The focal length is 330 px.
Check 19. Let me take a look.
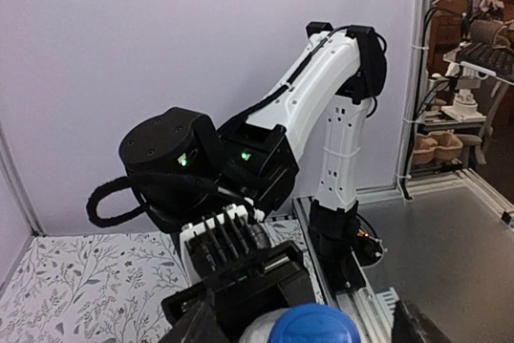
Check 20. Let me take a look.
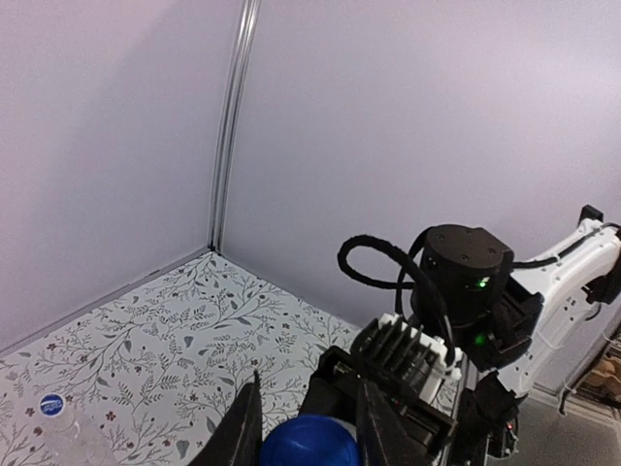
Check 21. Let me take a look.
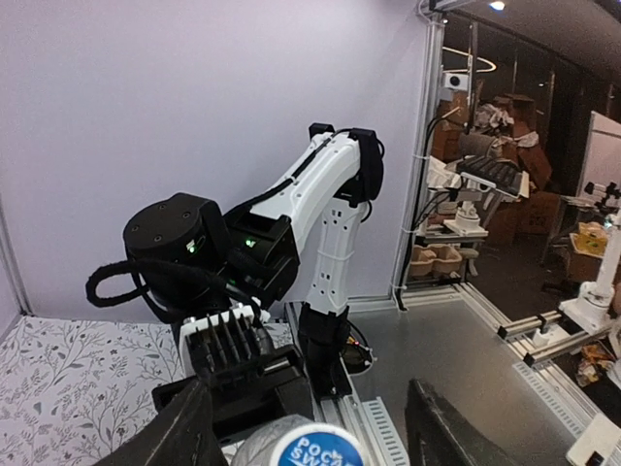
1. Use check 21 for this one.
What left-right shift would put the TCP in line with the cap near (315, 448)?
0.2 centimeters right
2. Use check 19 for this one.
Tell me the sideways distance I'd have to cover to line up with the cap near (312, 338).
0.3 centimeters right
